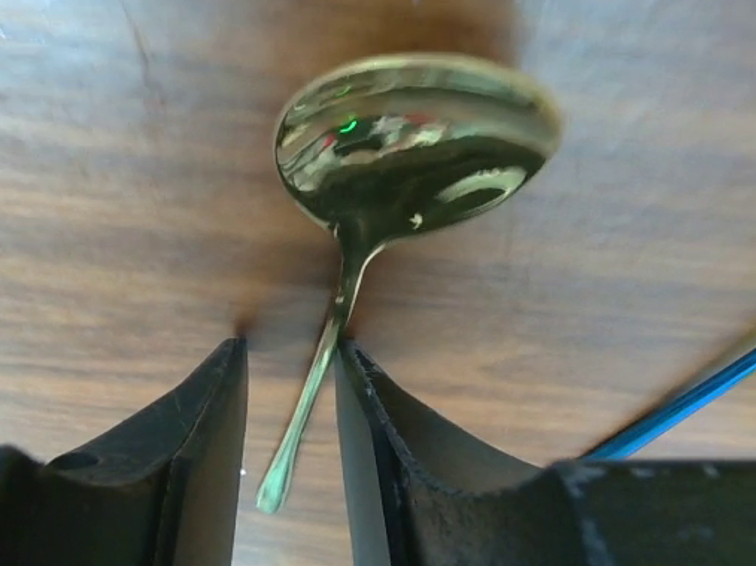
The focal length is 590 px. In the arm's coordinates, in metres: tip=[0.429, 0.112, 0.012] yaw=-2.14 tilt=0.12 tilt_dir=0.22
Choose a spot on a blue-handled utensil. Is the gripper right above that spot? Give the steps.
Blue-handled utensil: pixel (688, 399)
Where the gripper would land: (290, 341)
Offset right in the picture ≈ 0.101 m
Offset up in the picture ≈ -0.008 m
Picture right, in the arm's axes = (cos(yaw), sin(yaw)) = (cos(-2.14), sin(-2.14)) = (-0.539, -0.842)
Picture up, in the arm's axes = (-sin(yaw), cos(yaw)) = (0.842, -0.539)
Move = offset right × picture right + offset up × picture up = 0.101 × (-0.539, -0.842) + (-0.008) × (0.842, -0.539) = (-0.061, -0.081) m
Goal = tip + move = (0.429, 0.112) + (-0.061, -0.081) = (0.368, 0.031) m
Length of the move = √((-0.061)² + (-0.081)²) = 0.101 m
Lined up (within 0.02 m)? 0.101 ≥ 0.02, so no
